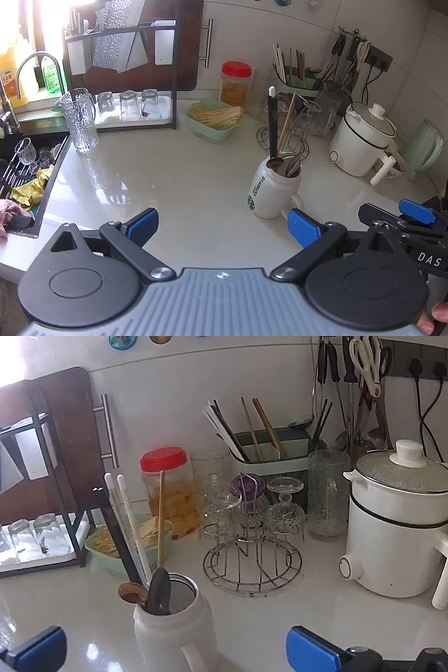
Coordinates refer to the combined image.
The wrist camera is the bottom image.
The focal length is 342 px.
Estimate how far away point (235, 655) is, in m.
0.424
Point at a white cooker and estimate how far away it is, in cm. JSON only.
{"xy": [400, 520], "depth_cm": 37.7}
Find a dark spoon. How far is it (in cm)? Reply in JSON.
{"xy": [158, 591], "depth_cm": 33.4}
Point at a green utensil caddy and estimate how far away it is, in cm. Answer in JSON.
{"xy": [269, 446], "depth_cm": 64.0}
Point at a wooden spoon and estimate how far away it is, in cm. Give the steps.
Position in the image: (132, 593)
Opposite edges: (118, 587), (146, 598)
Span in the image = √((146 - 118)² + (598 - 587)²) = 30 px
True span ≈ 3.0 cm
Depth = focal length × true span / span in the image = 342 × 3.0 / 30 = 34.2 cm
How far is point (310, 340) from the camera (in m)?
0.581
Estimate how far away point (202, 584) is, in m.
0.560
